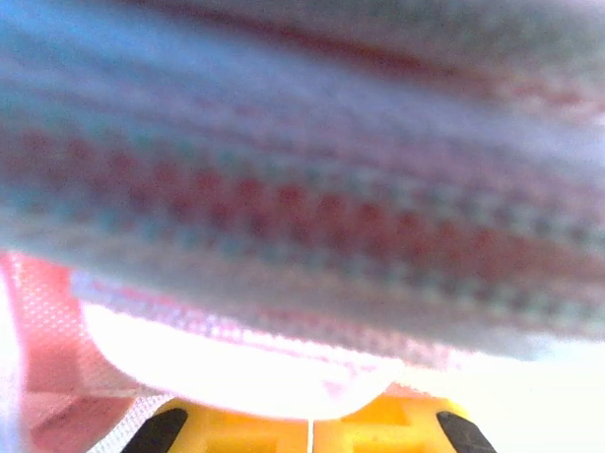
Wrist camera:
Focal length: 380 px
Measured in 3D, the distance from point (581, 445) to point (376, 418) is 15.0 centimeters.
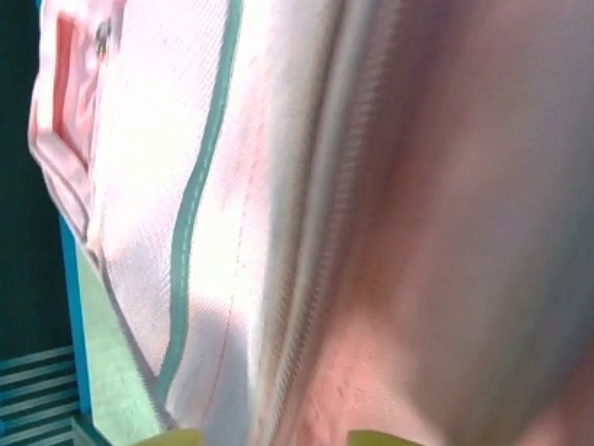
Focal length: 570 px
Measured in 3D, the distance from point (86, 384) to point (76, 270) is 14.2 centimeters.
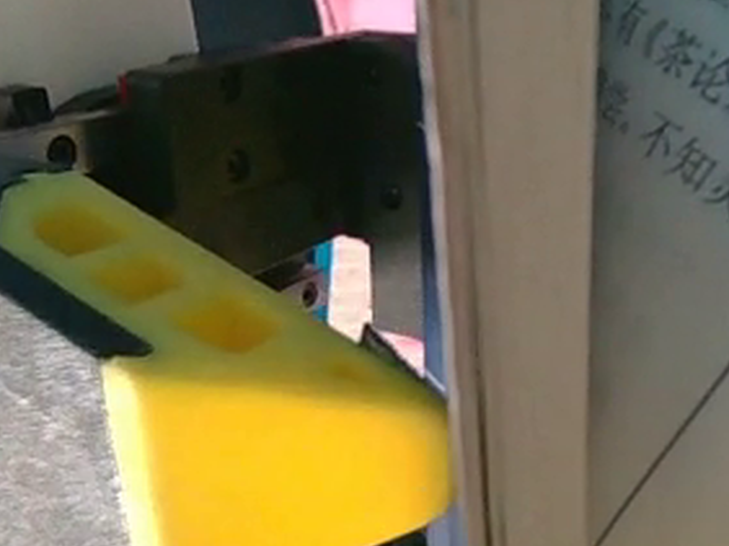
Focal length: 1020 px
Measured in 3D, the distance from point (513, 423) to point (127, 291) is 6.4 centimeters.
